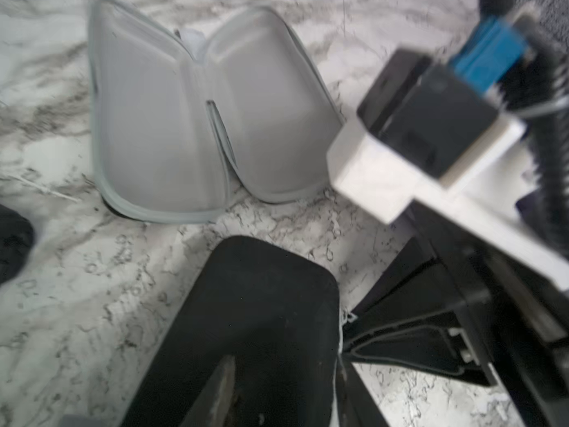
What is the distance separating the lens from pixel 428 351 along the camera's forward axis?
142 mm

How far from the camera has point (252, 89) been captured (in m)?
0.235

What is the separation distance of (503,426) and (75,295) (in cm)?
26.8

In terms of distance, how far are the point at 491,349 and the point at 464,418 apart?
90 mm

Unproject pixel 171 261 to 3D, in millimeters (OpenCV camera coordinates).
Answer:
(-71, 29, 172)

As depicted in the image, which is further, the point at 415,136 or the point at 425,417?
the point at 425,417

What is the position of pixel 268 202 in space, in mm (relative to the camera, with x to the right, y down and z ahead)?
(-11, -7, 194)

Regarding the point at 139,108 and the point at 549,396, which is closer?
the point at 549,396

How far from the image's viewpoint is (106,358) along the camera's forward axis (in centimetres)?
14.4

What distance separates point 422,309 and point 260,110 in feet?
0.585

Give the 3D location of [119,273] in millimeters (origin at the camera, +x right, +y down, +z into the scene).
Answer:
(-100, 34, 163)

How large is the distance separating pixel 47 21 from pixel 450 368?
38.4cm

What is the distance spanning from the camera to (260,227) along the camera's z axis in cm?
19.5

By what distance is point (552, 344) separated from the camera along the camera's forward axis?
3.60 inches

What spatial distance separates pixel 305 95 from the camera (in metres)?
0.215

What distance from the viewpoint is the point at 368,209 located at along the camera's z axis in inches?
3.67

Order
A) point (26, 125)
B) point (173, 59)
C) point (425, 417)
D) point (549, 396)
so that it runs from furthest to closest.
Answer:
point (173, 59)
point (26, 125)
point (425, 417)
point (549, 396)

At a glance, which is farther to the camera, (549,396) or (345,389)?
(549,396)

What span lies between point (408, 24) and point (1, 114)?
435 mm

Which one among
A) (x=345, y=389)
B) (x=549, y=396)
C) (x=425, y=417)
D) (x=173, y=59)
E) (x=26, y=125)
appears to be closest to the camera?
(x=345, y=389)

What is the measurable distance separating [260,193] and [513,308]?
5.58 inches

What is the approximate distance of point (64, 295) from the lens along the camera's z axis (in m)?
0.153

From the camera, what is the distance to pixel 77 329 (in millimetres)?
147
